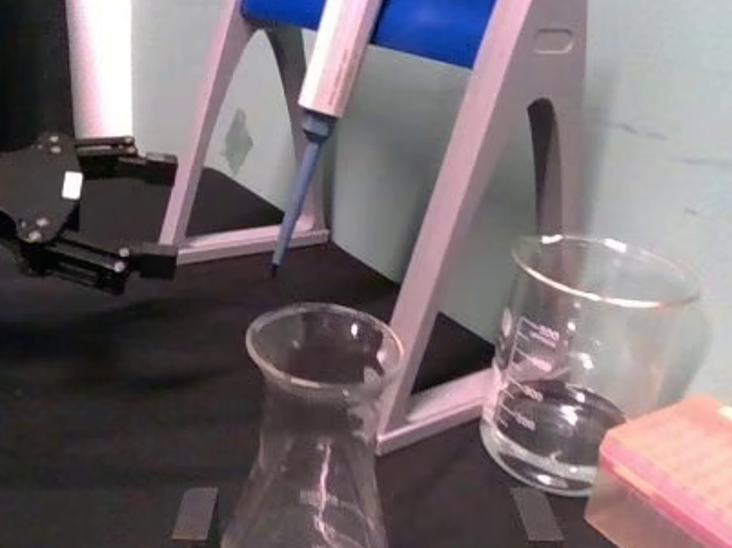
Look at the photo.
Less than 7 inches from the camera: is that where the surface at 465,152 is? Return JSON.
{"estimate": false}
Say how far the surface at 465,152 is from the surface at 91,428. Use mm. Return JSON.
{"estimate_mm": 247}
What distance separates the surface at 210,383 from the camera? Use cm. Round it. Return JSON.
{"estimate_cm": 44}
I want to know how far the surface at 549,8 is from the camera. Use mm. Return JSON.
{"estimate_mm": 344}
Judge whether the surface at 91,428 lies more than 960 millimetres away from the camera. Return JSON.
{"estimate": false}
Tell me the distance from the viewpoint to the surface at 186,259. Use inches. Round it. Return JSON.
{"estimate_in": 23}
